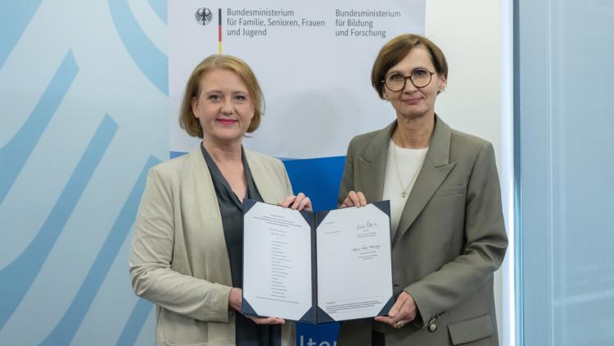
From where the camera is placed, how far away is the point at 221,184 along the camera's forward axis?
8.28 feet

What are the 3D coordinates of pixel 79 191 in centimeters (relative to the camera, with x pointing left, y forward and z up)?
(113, 332, -9)

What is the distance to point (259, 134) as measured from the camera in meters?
3.22

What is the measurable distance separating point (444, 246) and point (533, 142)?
55.1 inches

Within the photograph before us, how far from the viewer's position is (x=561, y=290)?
3480 millimetres

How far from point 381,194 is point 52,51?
1.82 metres

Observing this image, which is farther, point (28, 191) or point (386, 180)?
point (28, 191)

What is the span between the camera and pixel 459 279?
2.38 meters

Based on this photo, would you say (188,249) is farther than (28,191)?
No

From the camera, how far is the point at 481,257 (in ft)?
8.00

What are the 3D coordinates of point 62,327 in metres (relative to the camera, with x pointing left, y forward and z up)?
(1.23, 3.34, -0.77)

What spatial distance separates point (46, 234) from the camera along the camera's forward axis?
10.8 feet

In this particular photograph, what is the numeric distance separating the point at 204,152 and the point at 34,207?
1.19 meters

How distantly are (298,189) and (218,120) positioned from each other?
80 centimetres

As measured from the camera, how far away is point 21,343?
3.30 metres

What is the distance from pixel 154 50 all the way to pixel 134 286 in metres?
1.41

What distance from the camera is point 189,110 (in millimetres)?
2668

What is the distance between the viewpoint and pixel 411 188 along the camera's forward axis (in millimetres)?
2537

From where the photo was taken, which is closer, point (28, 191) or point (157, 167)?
point (157, 167)

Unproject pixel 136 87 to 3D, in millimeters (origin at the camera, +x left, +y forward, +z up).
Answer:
(860, 3354, 431)

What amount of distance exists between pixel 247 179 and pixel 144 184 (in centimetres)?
101
